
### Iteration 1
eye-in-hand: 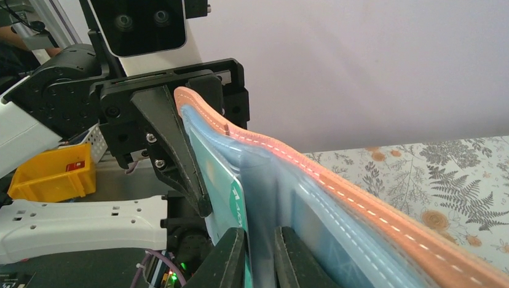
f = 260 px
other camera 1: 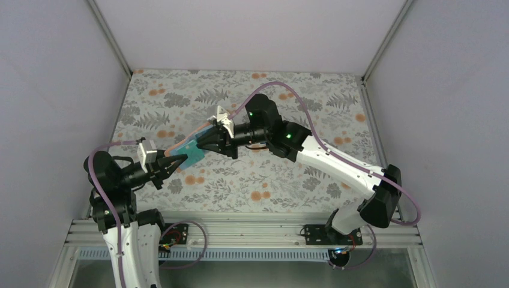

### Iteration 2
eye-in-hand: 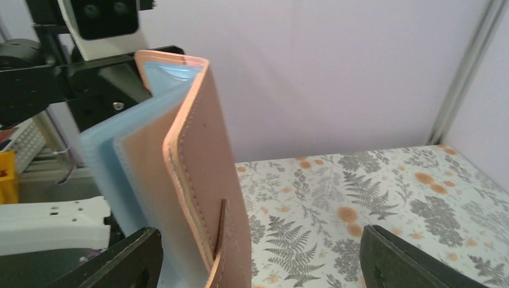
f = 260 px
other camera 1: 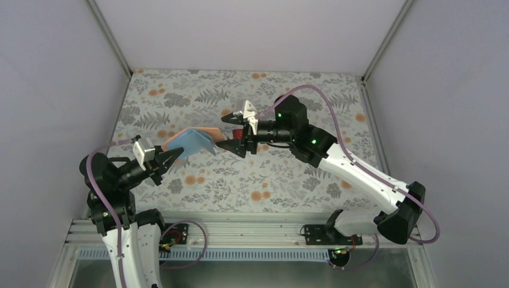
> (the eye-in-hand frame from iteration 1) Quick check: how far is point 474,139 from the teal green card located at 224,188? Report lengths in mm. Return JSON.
{"estimate_mm": 683}
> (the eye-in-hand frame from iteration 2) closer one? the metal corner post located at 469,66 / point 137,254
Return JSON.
{"estimate": "point 137,254"}
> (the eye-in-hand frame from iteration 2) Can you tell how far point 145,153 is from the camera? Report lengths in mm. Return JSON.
{"estimate_mm": 89}
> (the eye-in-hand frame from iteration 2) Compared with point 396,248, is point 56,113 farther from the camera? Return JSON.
{"estimate": true}
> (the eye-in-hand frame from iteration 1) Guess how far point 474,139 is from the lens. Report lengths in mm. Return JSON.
{"estimate_mm": 570}
